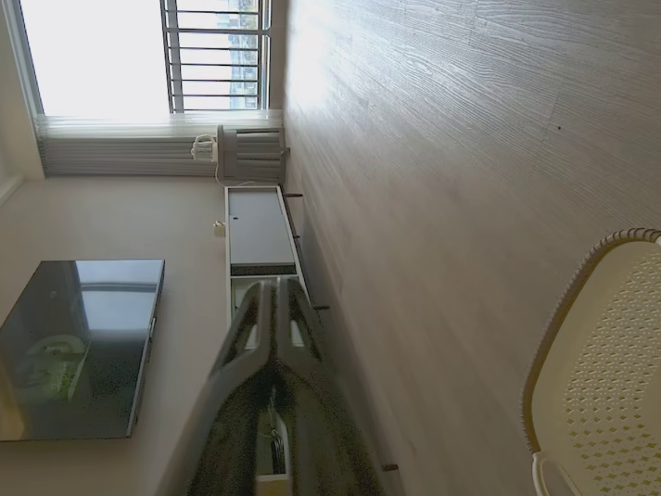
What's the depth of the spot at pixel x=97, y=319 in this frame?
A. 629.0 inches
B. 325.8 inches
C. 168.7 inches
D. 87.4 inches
D.
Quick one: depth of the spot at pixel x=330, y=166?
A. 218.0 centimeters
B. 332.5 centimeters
A.
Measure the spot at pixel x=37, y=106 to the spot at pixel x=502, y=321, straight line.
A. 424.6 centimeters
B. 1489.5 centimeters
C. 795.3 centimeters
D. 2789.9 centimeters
A.
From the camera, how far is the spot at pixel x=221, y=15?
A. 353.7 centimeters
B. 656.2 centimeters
A.
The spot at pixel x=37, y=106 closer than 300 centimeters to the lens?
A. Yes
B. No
B.
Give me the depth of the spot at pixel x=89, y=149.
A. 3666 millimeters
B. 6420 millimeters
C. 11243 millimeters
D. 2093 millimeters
A.
